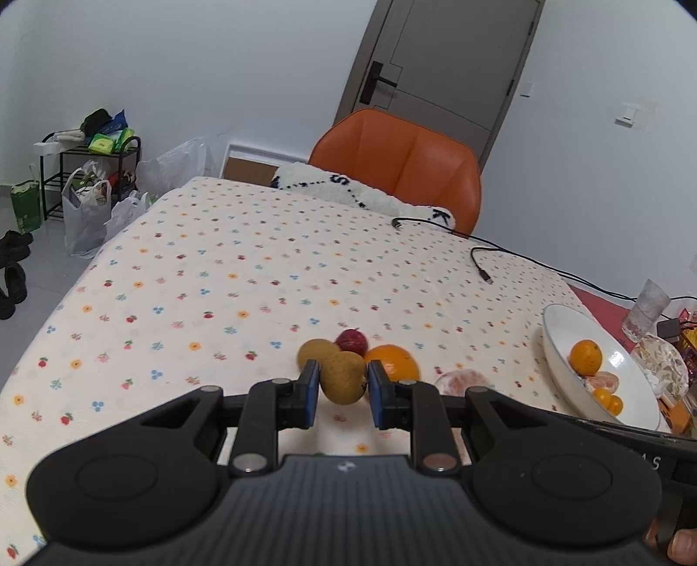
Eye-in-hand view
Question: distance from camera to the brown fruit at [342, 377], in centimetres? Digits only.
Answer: 14.4

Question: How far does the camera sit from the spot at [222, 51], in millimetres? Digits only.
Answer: 1162

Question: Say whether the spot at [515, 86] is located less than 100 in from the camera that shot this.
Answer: yes

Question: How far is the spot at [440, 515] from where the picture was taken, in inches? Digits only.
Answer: 1.8

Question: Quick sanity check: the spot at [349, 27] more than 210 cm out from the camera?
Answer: no

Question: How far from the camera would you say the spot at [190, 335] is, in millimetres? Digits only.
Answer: 193

